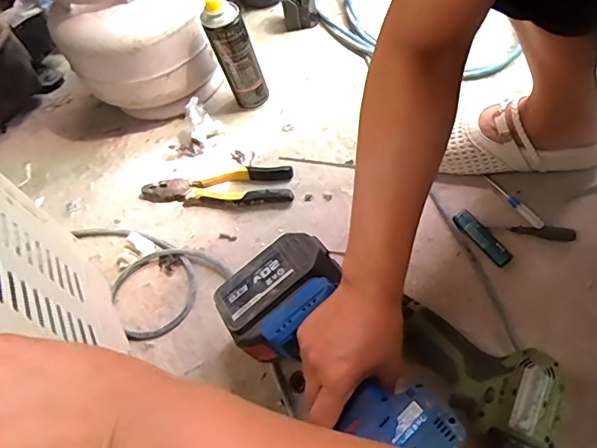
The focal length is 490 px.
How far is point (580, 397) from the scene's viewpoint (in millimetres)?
450

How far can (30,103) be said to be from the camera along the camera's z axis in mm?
827

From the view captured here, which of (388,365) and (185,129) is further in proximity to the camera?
(185,129)

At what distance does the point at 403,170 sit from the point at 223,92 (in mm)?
474

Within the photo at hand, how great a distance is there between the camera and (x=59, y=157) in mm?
764

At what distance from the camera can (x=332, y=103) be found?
2.359 feet

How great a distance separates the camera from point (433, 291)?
0.543m

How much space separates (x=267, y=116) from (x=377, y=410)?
0.475 m

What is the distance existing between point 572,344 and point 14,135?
83.2cm

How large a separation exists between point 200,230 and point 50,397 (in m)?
0.422

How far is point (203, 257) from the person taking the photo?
0.619 metres

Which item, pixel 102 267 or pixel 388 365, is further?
pixel 102 267

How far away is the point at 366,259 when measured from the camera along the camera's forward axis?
1.329 ft

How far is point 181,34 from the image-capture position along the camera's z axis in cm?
65.4

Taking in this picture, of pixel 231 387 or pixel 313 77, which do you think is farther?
pixel 313 77

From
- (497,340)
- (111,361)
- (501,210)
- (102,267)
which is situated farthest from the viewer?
(102,267)

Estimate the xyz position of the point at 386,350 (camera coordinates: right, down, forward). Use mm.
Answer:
(74, 103, 398)

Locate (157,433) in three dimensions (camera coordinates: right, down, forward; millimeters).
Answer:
(-59, 89, 224)

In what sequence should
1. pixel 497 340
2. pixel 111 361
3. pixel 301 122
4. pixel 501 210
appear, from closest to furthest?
pixel 111 361 < pixel 497 340 < pixel 501 210 < pixel 301 122

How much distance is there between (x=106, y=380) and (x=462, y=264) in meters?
0.419

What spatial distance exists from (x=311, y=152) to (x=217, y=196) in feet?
0.463

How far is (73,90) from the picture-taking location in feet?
2.754

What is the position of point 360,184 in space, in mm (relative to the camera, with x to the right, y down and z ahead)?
(53, -33, 407)
